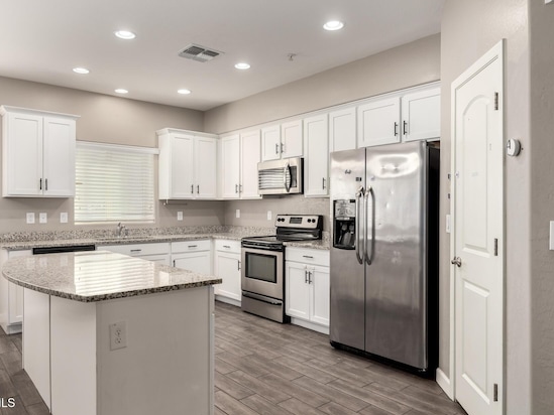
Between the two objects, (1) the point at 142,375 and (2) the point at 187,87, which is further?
(2) the point at 187,87

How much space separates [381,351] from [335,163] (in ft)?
5.48

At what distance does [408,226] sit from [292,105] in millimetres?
2433

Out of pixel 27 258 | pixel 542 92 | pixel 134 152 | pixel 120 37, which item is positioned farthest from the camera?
pixel 134 152

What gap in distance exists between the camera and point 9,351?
3659 millimetres

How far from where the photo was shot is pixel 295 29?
351cm

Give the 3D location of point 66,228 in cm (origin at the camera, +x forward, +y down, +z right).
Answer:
(500, 25, -259)

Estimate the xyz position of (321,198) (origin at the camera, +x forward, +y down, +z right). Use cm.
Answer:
(488, -10, 52)

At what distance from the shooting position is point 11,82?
465 centimetres

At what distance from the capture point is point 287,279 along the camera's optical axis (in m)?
4.52

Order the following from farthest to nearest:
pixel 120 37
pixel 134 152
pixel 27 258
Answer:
pixel 134 152, pixel 120 37, pixel 27 258

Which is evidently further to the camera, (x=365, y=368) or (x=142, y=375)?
(x=365, y=368)

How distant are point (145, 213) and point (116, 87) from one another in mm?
1746

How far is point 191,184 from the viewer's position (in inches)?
231

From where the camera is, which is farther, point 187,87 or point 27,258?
point 187,87

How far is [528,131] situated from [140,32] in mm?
3051

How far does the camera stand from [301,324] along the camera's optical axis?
448cm

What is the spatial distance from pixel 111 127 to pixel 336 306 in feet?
12.4

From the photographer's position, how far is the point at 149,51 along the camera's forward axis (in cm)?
395

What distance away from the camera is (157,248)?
5163 mm

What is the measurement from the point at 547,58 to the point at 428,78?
6.74ft

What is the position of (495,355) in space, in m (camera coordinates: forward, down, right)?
(2.14, 0.76, 1.12)

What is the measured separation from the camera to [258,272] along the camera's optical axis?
4.86m
